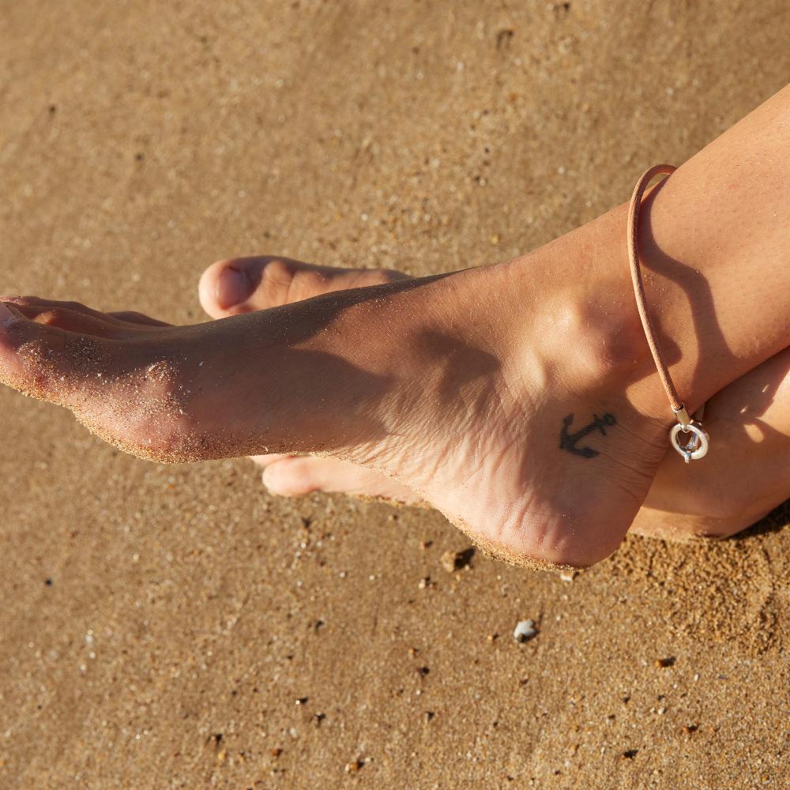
<question>Give an estimate of the distance between the brown leather cord near (649, 332) and the metal clasp near (694, 441).</question>
<answer>About 0.048m.</answer>
<question>Am I right that point (676, 13) is closer to the camera than the brown leather cord near (649, 332), or not? Reply YES or NO.</question>
<answer>NO.</answer>
<question>Next: point (398, 303) or point (272, 128), which is closer to the camera?</question>
<answer>Point (398, 303).</answer>
